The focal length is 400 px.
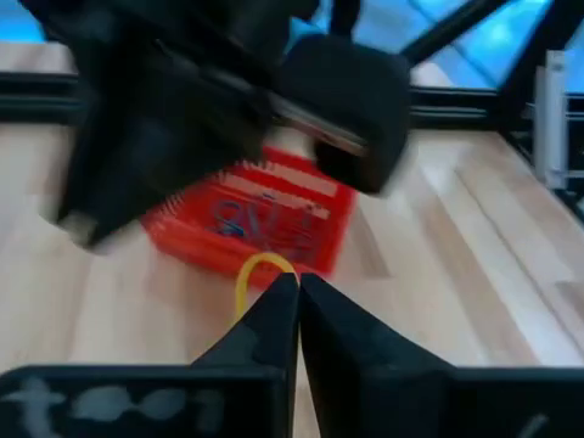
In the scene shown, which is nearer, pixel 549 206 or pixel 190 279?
pixel 190 279

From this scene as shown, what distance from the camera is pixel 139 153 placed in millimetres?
142

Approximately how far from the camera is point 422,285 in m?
0.334

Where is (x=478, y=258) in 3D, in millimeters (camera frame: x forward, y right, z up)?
(367, 168, -36)

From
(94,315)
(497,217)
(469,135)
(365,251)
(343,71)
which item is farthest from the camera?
(469,135)

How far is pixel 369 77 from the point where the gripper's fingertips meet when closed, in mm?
65

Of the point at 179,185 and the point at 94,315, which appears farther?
the point at 94,315

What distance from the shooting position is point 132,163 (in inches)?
5.63

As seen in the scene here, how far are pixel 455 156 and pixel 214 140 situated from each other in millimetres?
394

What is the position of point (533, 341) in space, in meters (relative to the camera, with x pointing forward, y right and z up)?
(0.315, 0.186, -0.095)

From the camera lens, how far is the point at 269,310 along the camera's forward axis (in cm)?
8.1

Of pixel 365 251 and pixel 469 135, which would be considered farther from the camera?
pixel 469 135

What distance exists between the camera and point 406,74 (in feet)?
0.372

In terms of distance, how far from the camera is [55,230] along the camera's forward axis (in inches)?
12.02

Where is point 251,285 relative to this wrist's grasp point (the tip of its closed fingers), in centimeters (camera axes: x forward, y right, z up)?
(18.9, -3.4, -3.0)

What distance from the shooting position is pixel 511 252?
38.0 cm

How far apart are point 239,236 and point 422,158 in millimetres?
247

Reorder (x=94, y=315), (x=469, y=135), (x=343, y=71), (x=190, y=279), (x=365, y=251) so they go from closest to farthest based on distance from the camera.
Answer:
(x=343, y=71), (x=94, y=315), (x=190, y=279), (x=365, y=251), (x=469, y=135)

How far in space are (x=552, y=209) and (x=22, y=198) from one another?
1.710 feet

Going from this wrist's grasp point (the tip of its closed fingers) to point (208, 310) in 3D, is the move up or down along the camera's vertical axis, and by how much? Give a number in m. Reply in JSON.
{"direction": "down", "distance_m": 0.047}

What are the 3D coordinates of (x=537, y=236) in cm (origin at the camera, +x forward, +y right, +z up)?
(40.1, 24.0, -1.7)

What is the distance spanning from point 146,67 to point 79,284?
0.197 m

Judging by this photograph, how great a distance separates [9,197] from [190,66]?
0.280m

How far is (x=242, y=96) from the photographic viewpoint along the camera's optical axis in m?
0.134

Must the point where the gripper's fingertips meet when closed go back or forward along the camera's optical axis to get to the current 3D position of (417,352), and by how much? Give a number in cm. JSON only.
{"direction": "back", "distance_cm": 4.4}

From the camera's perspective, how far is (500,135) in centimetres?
52.6

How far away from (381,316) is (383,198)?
0.137 m
